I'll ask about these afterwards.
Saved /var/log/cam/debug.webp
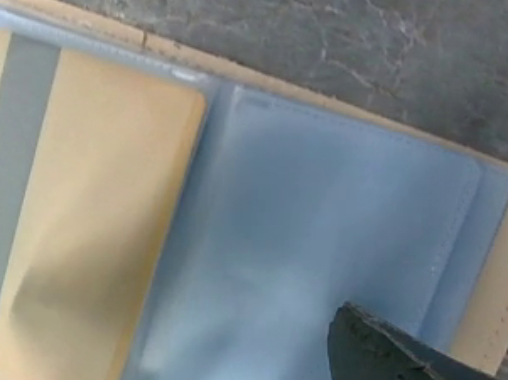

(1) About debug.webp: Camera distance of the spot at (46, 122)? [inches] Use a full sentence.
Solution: Looking through the camera, the spot at (46, 122) is about 5.9 in away.
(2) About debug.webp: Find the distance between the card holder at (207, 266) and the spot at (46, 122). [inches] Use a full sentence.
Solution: The card holder at (207, 266) and the spot at (46, 122) sit about 2.0 in from each other.
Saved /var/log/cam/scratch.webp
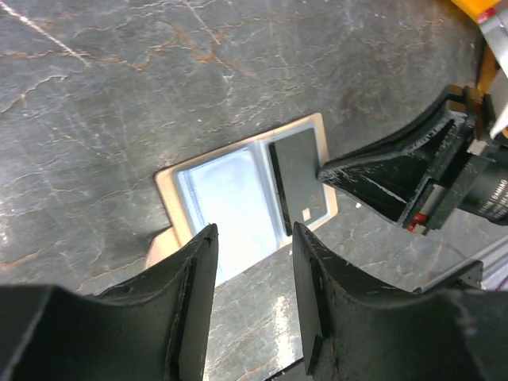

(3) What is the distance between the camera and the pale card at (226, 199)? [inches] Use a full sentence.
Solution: Along the camera's viewing axis, the pale card at (226, 199) is 9.5 in out.
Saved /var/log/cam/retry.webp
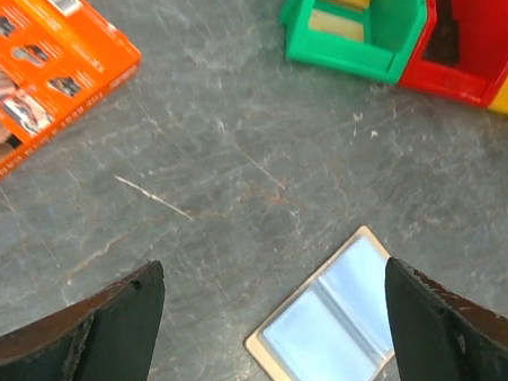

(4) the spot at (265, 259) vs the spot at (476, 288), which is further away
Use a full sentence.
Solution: Depth comparison of the spot at (265, 259) and the spot at (476, 288): the farther is the spot at (476, 288).
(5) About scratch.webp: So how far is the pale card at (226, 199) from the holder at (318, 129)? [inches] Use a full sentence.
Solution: The direct distance between the pale card at (226, 199) and the holder at (318, 129) works out to 4.4 in.
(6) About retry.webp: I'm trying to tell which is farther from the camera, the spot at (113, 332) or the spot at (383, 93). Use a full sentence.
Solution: Of the pair the spot at (113, 332) and the spot at (383, 93), the one farther out is the spot at (383, 93).
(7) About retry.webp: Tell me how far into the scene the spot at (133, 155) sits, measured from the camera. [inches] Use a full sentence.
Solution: Looking through the camera, the spot at (133, 155) is about 14.4 in away.
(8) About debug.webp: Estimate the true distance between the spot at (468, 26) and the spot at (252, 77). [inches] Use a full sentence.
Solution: Going straight from the spot at (468, 26) to the spot at (252, 77) covers 1.9 in.
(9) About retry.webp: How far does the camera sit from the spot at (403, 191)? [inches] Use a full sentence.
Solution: The spot at (403, 191) has a depth from the camera of 17.4 in.
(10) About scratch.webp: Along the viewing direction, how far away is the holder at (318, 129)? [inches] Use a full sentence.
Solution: The camera is separated from the holder at (318, 129) by 11.4 in.
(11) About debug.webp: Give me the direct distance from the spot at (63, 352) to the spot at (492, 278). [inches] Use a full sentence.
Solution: The actual distance between the spot at (63, 352) and the spot at (492, 278) is close to 4.1 in.
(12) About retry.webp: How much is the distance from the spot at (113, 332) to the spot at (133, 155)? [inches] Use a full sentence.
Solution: The spot at (113, 332) and the spot at (133, 155) sit about 10.9 in from each other.
